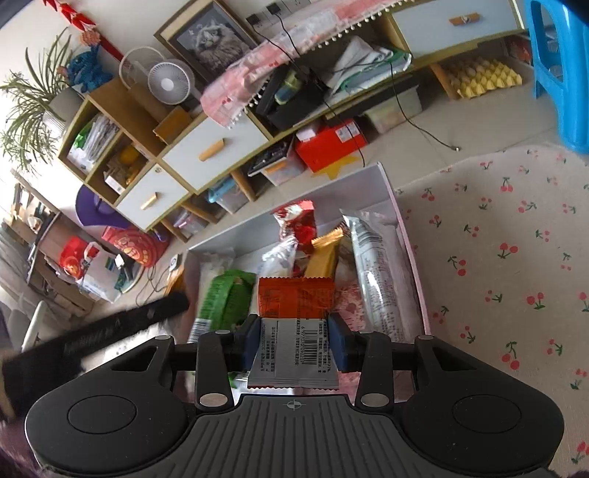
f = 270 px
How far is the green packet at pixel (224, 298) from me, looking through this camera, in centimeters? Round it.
about 23cm
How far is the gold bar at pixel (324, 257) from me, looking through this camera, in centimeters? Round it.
about 21cm
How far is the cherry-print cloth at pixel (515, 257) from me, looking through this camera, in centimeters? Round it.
about 15cm
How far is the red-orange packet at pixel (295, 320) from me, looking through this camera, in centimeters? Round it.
about 13cm
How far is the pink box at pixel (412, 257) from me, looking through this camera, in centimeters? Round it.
about 16cm
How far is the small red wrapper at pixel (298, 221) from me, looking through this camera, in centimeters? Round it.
about 25cm
